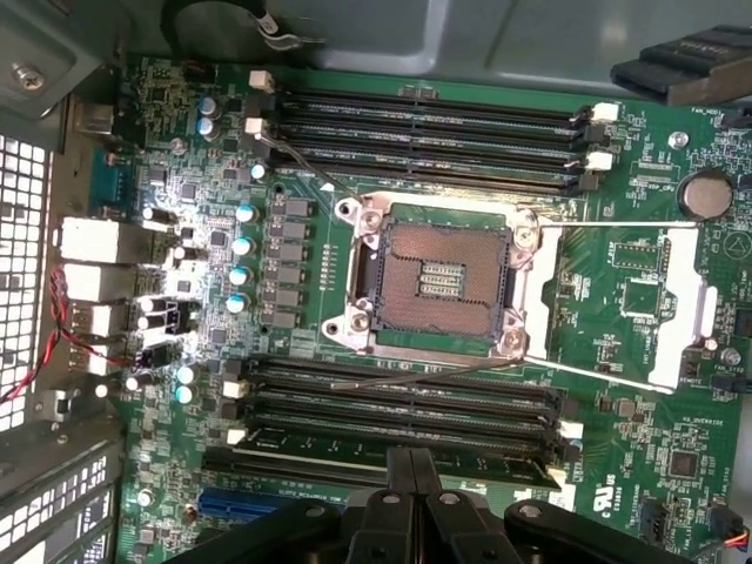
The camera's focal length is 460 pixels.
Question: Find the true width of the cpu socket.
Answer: Probably around 0.058 m.

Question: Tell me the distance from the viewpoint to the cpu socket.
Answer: Looks like 0.214 m.

